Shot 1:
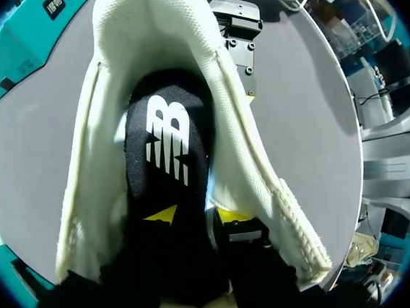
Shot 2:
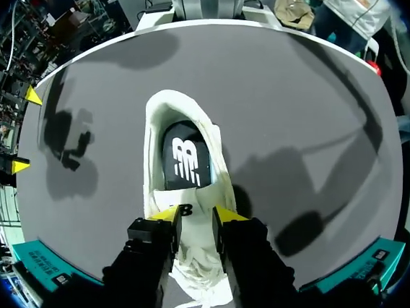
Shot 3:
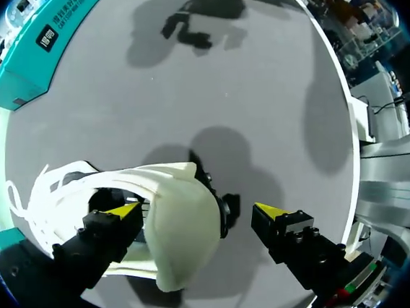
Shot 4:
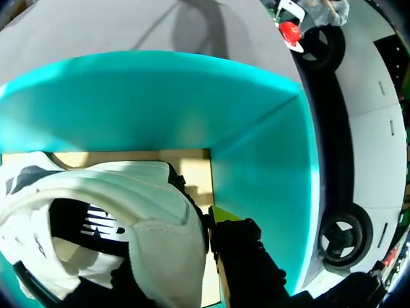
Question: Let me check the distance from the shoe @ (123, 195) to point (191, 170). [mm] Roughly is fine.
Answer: about 108 millimetres

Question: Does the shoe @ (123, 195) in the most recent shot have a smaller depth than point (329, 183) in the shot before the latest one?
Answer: yes

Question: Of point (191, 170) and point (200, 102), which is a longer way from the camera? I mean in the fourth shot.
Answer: point (191, 170)

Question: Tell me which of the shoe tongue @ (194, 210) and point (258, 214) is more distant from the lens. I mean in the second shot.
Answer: point (258, 214)

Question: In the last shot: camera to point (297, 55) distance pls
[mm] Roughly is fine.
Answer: about 1650 millimetres

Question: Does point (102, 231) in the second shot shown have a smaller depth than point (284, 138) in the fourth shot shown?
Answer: no

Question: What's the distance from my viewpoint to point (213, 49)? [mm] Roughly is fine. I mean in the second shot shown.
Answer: about 263 millimetres

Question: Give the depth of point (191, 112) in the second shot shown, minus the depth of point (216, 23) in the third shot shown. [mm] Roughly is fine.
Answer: -56 millimetres

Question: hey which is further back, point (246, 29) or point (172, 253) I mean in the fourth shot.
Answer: point (246, 29)

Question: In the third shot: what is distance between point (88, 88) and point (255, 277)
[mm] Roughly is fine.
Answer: about 389 millimetres

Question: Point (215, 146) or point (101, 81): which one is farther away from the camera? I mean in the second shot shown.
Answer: point (101, 81)

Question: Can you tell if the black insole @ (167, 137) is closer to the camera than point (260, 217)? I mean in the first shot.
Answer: no

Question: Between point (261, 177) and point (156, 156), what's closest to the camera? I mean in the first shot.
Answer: point (261, 177)

